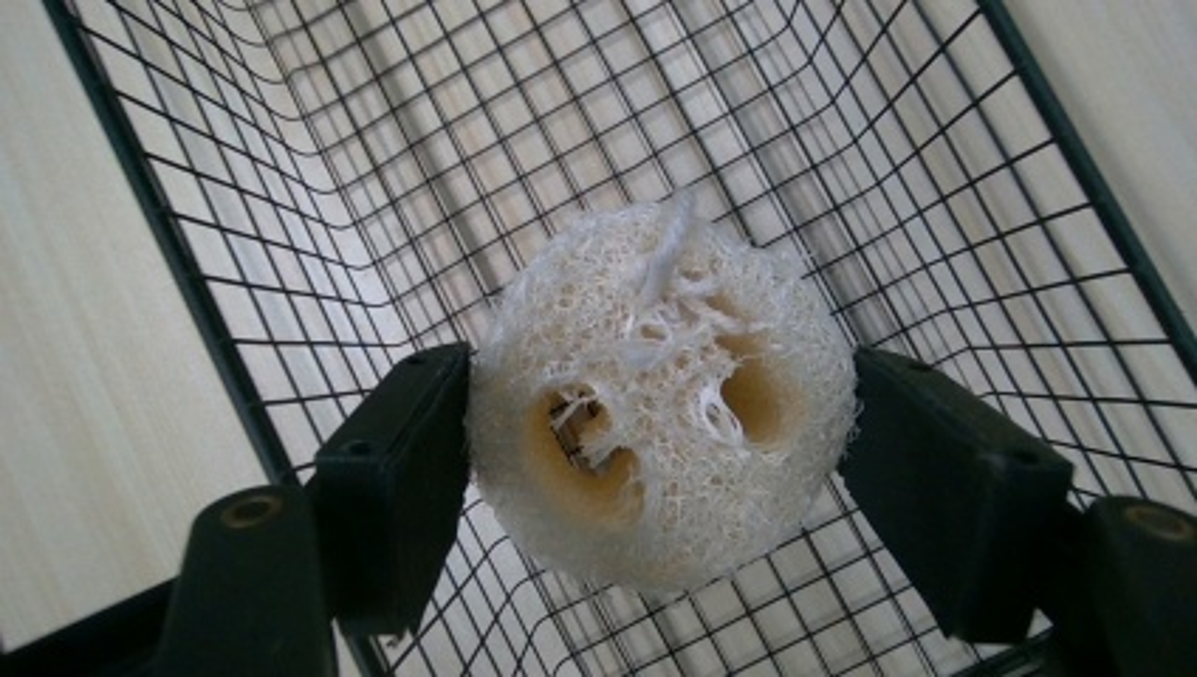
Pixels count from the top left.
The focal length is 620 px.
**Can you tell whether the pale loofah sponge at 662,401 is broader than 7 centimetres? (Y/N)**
N

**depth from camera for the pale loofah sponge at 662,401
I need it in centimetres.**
I'd say 7.9 centimetres.

